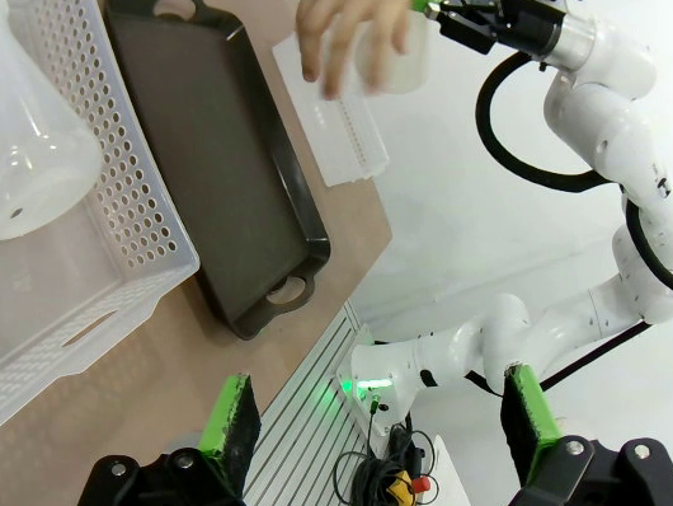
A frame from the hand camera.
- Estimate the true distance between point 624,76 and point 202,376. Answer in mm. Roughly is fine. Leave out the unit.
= 568
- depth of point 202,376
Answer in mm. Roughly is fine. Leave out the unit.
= 407
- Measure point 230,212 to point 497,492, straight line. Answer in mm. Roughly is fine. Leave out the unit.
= 2172
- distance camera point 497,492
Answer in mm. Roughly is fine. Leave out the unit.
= 2020
